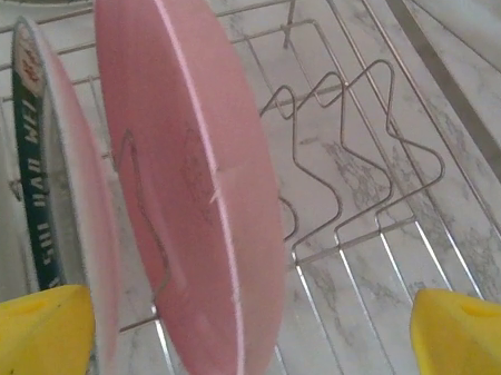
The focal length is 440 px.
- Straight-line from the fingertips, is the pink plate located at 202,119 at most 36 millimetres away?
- Nope
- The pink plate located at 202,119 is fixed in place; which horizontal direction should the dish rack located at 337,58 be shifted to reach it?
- Left
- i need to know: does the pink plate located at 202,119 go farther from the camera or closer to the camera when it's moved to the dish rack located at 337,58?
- Farther
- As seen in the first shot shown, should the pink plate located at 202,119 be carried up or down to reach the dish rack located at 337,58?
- Up
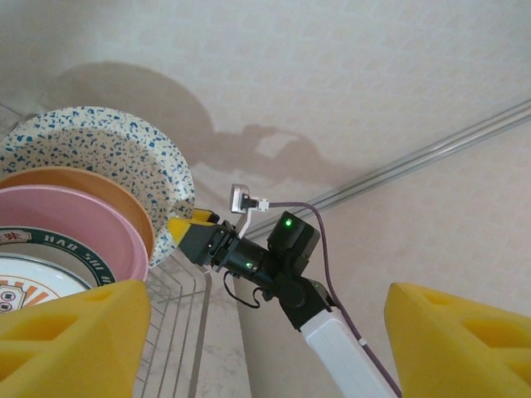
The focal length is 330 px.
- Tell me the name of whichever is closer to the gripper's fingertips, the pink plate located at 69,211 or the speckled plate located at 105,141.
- The pink plate
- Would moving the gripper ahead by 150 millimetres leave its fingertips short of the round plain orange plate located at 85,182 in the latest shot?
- Yep
